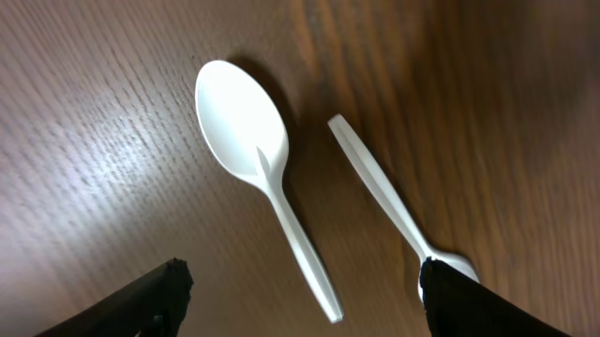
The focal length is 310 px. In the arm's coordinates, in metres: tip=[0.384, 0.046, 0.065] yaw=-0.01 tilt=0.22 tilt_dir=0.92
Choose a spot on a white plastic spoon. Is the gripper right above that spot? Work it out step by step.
White plastic spoon: at (242, 127)
Spot straight below the gripper: (282, 194)
Offset right in the image ≈ -0.020 m
Offset up in the image ≈ 0.037 m
Image right, in the arm's axes = (cos(yaw), sin(yaw)) = (cos(-0.01), sin(-0.01)) = (1.000, -0.010)
Image up, in the arm's axes = (-sin(yaw), cos(yaw)) = (0.010, 1.000)
Move = offset right · image right + offset up · image up = -0.020 · (1.000, -0.010) + 0.037 · (0.010, 1.000) = (-0.020, 0.037) m
New position = tip + move = (0.384, 0.046) + (-0.020, 0.037) = (0.364, 0.083) m
Distance to move = √((-0.020)² + 0.037²) = 0.042 m
Lined up (within 0.02 m)? 0.042 ≥ 0.02, so no
